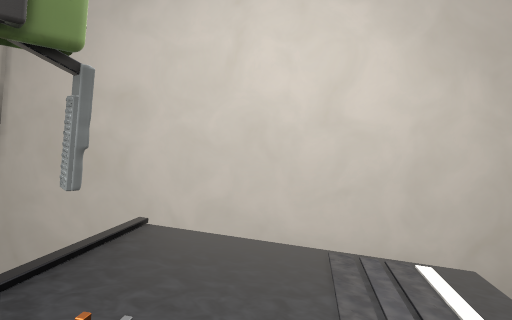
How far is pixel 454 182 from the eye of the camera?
222.5cm

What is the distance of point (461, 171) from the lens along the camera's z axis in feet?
7.28

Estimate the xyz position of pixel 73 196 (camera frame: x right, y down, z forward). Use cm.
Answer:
(-115.2, 23.0, 253.1)

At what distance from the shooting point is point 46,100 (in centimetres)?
253.4

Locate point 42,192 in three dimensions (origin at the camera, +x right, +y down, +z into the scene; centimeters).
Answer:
(-136.3, 20.7, 255.8)

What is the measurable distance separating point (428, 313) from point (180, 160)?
1788 millimetres

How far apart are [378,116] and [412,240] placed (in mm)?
727

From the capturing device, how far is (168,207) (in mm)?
2450

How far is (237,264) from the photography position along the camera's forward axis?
1.11 m

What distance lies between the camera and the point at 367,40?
226.2 cm

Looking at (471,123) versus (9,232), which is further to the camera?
(9,232)

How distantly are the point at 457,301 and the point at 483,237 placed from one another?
4.743 feet

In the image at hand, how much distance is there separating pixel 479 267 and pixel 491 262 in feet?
0.23

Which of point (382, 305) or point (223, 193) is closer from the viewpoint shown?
point (382, 305)

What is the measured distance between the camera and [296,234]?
2351 mm

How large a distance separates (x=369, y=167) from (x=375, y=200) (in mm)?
191

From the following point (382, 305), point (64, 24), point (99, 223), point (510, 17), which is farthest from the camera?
point (99, 223)

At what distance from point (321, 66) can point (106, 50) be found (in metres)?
1.31

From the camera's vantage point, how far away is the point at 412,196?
2257 millimetres

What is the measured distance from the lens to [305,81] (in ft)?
7.59

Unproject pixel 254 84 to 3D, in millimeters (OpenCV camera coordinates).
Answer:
(-9, -444, 2355)

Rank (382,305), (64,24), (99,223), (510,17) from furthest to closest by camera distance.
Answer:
(99,223) → (510,17) → (382,305) → (64,24)
